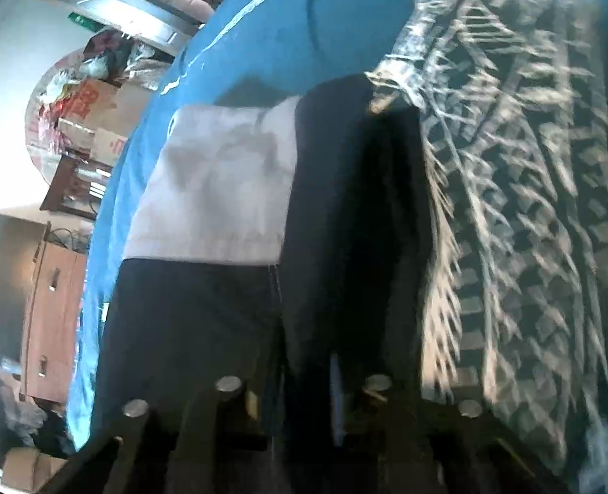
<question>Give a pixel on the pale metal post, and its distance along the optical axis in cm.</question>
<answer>I don't see a pale metal post.</answer>
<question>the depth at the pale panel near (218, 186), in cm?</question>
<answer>16.2cm.</answer>
